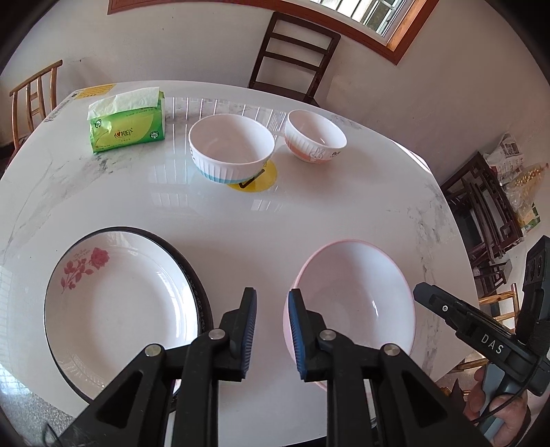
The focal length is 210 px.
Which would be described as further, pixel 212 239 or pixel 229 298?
pixel 212 239

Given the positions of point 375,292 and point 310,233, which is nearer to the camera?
point 375,292

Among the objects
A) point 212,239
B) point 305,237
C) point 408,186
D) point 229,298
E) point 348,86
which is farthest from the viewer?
point 348,86

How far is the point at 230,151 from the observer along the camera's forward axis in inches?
11.90

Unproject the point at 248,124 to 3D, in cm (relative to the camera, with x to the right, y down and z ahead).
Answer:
(-3.5, -17.0, 28.3)

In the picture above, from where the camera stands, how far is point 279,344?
0.696 feet

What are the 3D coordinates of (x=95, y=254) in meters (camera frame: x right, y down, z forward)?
(-0.184, 0.018, 0.164)

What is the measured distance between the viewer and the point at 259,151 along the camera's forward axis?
29.3 cm

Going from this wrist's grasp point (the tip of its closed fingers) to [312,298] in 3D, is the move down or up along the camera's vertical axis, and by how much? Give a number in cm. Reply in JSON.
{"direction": "down", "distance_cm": 3.4}

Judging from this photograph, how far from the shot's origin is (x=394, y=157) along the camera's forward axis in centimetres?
52.9

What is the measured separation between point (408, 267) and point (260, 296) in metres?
0.28

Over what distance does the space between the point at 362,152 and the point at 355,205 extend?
0.20 m

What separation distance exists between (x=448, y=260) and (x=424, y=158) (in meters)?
1.52

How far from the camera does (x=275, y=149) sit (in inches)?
14.18

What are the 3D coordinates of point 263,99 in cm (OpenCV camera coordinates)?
(-2.1, -34.9, 45.0)

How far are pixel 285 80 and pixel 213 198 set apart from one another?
0.98 metres

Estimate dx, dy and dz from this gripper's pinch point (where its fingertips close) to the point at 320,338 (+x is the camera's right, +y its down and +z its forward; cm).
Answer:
(2.0, 0.5, -5.5)

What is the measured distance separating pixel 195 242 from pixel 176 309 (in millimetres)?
88

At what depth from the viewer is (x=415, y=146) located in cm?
127.3

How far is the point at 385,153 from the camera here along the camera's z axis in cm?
51.6

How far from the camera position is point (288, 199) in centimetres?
31.1

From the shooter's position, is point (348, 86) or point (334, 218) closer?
point (334, 218)

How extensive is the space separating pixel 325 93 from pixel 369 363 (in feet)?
4.17

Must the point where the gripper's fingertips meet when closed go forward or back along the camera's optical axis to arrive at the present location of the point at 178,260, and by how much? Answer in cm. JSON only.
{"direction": "forward", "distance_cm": 5.3}

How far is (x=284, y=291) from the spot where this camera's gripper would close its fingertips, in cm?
11.7

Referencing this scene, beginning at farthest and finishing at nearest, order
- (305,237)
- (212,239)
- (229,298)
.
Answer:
(305,237)
(212,239)
(229,298)

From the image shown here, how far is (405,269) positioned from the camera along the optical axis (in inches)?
12.74
